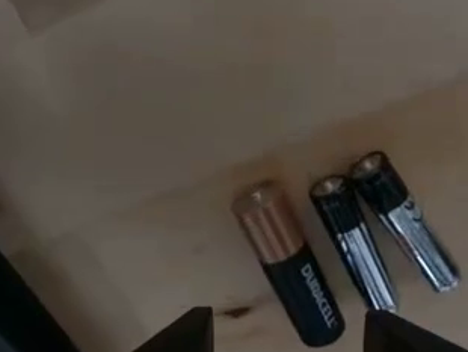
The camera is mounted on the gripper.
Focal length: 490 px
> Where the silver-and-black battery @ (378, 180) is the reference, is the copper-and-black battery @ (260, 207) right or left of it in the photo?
left
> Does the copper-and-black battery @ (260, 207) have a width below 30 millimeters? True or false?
true
